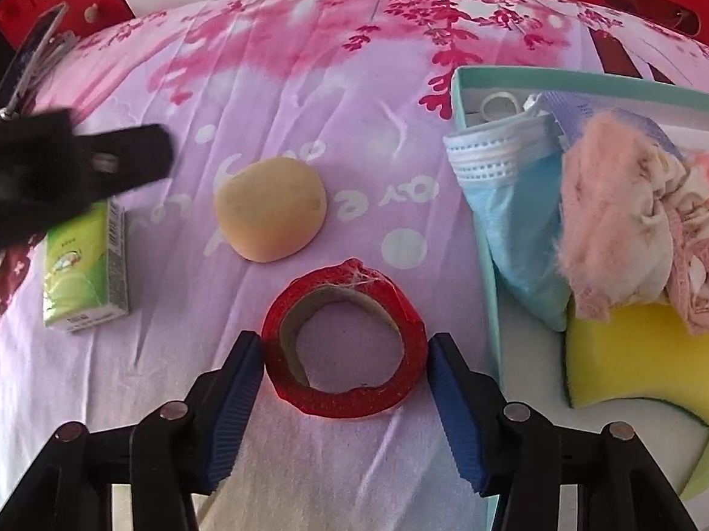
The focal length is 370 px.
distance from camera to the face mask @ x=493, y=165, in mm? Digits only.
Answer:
98
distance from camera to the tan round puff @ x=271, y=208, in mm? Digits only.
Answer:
155
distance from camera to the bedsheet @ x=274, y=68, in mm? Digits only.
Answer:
221
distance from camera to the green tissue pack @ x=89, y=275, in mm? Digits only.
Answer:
145
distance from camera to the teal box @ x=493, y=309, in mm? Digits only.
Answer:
107
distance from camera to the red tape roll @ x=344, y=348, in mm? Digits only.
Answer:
138
